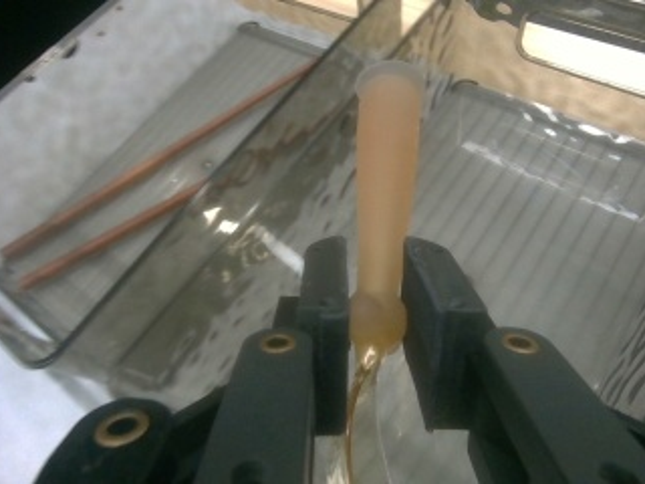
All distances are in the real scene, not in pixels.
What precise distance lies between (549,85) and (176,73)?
25.6 centimetres

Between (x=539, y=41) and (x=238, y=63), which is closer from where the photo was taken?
(x=539, y=41)

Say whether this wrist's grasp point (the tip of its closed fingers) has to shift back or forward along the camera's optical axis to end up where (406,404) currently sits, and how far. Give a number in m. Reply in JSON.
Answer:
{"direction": "forward", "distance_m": 0.090}

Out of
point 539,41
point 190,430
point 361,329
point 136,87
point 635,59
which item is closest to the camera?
point 190,430

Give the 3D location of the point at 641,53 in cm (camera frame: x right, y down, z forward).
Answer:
(15.7, -9.3, 20.9)

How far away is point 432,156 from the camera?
0.26 m

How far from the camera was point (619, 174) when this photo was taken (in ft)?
0.78

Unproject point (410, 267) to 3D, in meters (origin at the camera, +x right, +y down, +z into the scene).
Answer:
(0.019, 0.005, 0.092)

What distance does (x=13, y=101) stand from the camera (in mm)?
251

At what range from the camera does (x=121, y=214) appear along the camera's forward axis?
11.20 inches

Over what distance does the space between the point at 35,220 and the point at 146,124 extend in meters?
0.10

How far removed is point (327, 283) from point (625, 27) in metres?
0.22

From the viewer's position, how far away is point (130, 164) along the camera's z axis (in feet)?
1.00

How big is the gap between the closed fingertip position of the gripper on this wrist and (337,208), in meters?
0.14

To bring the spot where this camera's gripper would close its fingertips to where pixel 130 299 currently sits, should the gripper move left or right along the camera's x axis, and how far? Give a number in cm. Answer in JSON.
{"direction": "left", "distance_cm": 8.8}

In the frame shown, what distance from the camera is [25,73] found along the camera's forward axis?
0.26 metres

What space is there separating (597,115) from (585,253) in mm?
86

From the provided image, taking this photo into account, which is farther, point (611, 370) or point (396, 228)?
point (611, 370)

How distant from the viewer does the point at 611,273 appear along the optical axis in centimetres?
21.4

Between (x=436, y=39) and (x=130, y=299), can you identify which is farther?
(x=436, y=39)

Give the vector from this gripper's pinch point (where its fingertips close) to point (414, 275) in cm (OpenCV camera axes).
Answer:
(0.7, -0.2, -2.2)

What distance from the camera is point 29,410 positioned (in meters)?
0.24

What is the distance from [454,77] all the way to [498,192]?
0.09 meters

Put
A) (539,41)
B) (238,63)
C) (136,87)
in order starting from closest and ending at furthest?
1. (539,41)
2. (136,87)
3. (238,63)

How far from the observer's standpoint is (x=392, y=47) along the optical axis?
0.759ft

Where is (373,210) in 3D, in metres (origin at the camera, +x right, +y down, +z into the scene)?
(0.012, -0.007, 0.098)

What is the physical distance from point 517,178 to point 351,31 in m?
0.12
